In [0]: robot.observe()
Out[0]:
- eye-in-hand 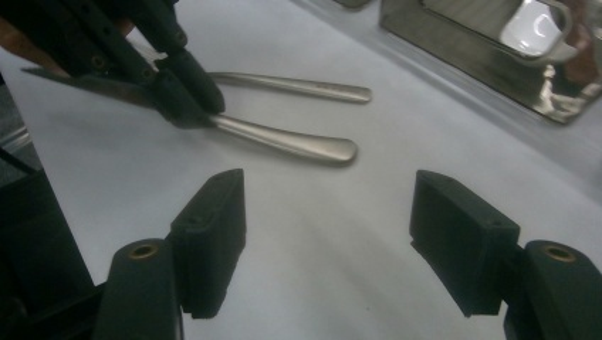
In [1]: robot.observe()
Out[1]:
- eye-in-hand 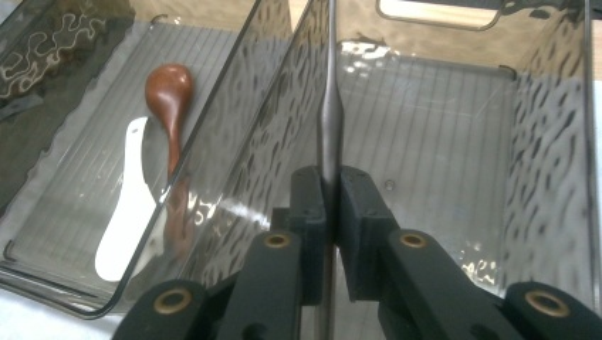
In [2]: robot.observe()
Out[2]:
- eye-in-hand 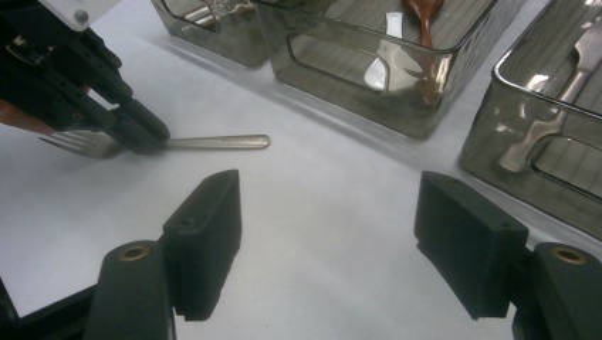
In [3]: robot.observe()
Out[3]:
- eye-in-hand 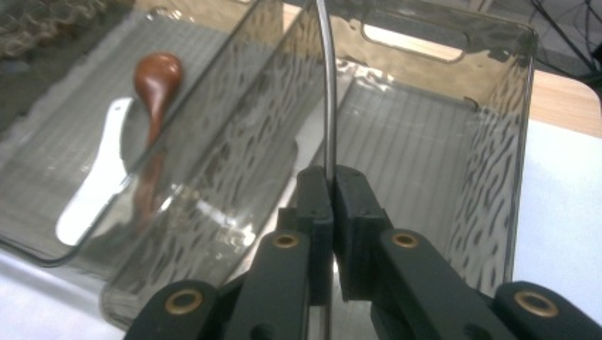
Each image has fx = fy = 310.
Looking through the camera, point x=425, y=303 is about 52 mm away.
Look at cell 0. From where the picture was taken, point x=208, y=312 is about 71 mm away.
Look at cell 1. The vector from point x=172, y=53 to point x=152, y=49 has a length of 22 mm.
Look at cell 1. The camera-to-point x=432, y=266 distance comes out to 61 mm.
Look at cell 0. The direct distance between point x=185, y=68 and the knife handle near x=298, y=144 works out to 80 mm.
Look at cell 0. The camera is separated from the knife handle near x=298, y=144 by 195 mm.
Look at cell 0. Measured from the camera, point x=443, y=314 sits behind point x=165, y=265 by 82 mm.
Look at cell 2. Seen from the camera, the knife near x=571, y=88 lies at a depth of 225 mm.
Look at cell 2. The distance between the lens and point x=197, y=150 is 253 mm.
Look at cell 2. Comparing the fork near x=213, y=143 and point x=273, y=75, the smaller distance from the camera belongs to the fork near x=213, y=143.
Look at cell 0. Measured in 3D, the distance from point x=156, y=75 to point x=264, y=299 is 127 mm.
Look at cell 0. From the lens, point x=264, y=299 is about 152 mm away.
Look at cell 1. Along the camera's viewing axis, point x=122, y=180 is 238 mm out.
